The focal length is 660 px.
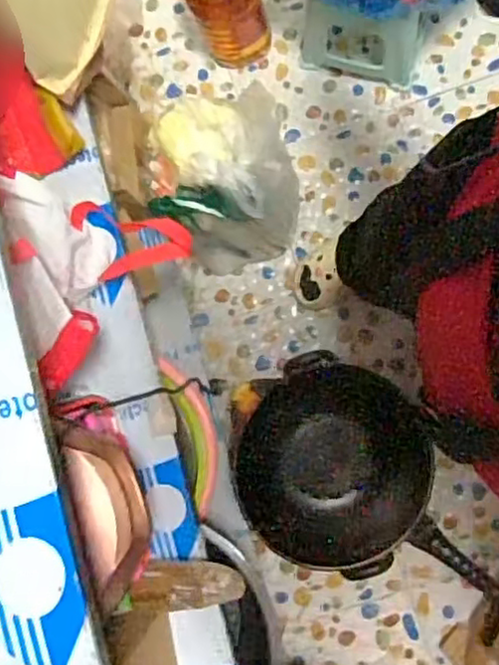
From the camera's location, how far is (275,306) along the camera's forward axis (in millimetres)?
1328

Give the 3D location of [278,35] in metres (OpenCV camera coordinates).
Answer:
(0.062, -0.623, 1.327)

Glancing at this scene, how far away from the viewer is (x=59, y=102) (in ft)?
3.055

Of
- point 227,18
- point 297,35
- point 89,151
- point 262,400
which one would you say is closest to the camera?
point 89,151

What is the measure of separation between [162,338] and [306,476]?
39.9cm

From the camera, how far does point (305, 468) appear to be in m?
1.125

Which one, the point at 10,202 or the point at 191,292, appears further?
the point at 191,292

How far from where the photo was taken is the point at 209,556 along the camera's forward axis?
3.143 feet

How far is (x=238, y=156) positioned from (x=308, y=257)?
28.4cm

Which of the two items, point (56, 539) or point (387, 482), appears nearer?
point (56, 539)

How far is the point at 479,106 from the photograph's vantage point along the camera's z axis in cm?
124.7

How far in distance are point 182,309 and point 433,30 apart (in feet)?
2.518

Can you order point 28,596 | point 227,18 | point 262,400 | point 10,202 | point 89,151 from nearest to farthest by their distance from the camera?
1. point 28,596
2. point 10,202
3. point 89,151
4. point 262,400
5. point 227,18

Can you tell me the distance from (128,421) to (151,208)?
0.378 meters

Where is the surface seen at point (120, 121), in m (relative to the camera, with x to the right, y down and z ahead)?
(-0.221, -0.370, 1.151)

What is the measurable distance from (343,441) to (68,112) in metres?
0.679

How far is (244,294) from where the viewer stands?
1.336 metres

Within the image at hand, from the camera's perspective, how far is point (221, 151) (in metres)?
1.065

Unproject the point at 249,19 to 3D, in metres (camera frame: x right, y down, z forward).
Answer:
(0.002, -0.608, 1.231)

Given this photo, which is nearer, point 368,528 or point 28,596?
point 28,596

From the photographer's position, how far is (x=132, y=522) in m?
0.784

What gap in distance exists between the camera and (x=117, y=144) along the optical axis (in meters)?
1.137

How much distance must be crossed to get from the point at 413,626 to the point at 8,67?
1181mm
